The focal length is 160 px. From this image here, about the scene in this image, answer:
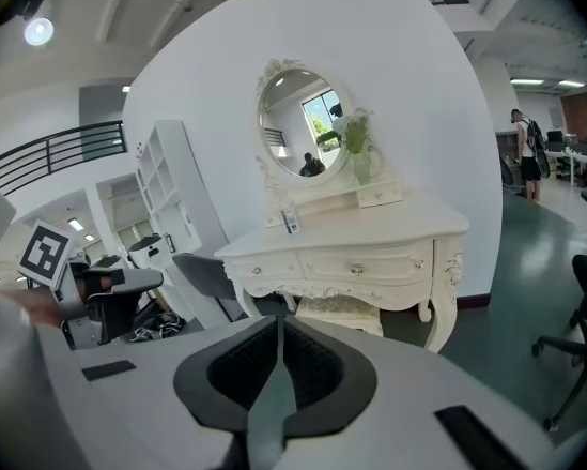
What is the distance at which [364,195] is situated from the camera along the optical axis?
2.063 feet

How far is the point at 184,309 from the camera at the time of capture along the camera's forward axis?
4.799ft

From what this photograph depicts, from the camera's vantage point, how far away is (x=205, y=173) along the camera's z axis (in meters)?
1.215

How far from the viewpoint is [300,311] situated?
70.6 cm

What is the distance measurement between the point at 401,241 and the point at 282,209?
39.2 cm

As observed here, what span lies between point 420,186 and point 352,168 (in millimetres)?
322

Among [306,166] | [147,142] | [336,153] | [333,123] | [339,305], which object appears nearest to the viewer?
[333,123]

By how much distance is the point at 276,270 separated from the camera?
0.631m

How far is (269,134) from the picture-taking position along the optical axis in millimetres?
842

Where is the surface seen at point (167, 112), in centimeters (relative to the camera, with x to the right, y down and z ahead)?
(-127.6, -126.2, 114.4)

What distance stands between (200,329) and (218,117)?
74.15 inches

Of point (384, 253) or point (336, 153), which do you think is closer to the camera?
point (384, 253)

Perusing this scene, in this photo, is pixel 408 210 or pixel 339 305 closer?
pixel 408 210

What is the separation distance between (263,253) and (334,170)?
508 mm

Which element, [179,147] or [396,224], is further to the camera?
[179,147]

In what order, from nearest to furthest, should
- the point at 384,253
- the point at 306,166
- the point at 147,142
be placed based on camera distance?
the point at 384,253 → the point at 306,166 → the point at 147,142

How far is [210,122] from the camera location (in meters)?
0.976

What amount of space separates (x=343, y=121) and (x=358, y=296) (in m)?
0.622

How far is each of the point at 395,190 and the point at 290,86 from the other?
0.742 meters

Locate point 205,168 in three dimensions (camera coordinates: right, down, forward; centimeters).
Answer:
(-72.9, -55.8, 119.0)

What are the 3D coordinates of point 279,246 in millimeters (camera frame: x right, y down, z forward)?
(-50, 42, 573)

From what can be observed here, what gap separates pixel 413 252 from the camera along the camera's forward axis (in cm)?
35.3

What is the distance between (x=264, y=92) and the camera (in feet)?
2.356
